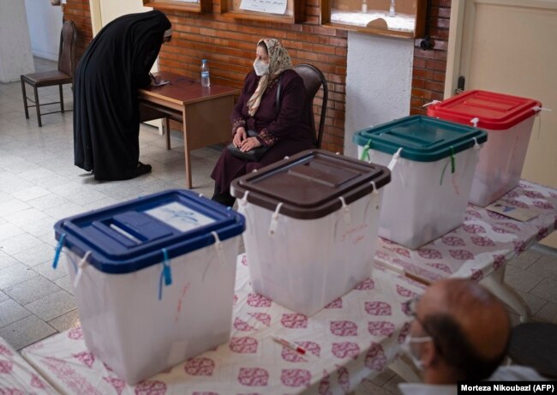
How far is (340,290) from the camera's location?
211cm

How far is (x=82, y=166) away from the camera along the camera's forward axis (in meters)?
5.34

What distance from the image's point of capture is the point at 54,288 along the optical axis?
3729 millimetres

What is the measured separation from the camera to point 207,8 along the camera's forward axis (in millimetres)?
5496

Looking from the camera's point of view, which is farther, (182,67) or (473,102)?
(182,67)

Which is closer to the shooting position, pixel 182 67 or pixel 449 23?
pixel 449 23

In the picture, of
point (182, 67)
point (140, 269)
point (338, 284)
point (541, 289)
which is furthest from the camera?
point (182, 67)

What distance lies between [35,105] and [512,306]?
18.4ft

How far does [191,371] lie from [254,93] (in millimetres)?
2760

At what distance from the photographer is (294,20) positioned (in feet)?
15.8

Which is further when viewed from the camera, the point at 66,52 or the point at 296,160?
the point at 66,52

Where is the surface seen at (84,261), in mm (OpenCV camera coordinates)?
(-488, 161, 1638)

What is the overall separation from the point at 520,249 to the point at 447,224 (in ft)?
0.98

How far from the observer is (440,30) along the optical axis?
4074mm

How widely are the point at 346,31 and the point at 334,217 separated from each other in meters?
2.99

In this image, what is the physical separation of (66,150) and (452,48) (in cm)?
369

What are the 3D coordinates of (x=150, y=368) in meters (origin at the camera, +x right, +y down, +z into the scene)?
(-0.34, 0.46, 1.75)

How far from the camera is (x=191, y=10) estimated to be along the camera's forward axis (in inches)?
218

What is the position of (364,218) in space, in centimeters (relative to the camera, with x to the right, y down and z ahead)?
(27, 7, 207)

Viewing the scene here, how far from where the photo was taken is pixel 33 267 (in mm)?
3951

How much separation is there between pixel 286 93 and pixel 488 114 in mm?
1643

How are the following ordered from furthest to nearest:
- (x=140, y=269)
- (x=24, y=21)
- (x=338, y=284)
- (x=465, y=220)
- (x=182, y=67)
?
1. (x=24, y=21)
2. (x=182, y=67)
3. (x=465, y=220)
4. (x=338, y=284)
5. (x=140, y=269)

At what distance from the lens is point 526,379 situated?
1525 millimetres
